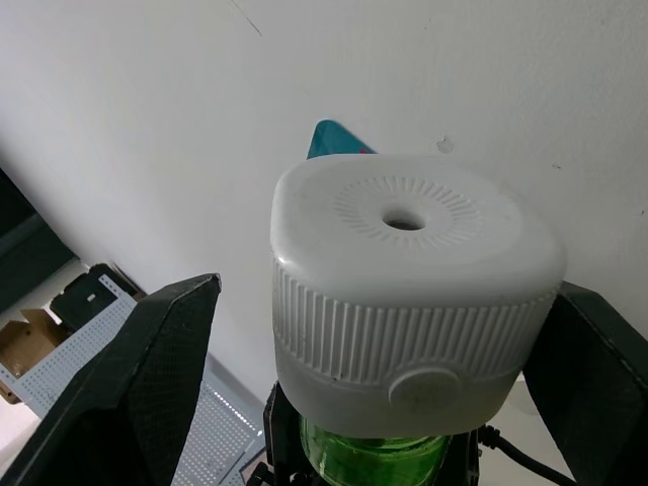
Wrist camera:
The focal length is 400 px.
Is the measured width of the small white cap @ 419,275 above 2 centimetres?
=> Yes
In this photo, would you say the green liquid bottle is down or up from the small white cap @ 419,275?
=> Down
The green liquid bottle is fixed. To meet it, should the small white cap @ 419,275 go farther from the camera or closer to the camera? Reply with one of those two words.
=> Farther
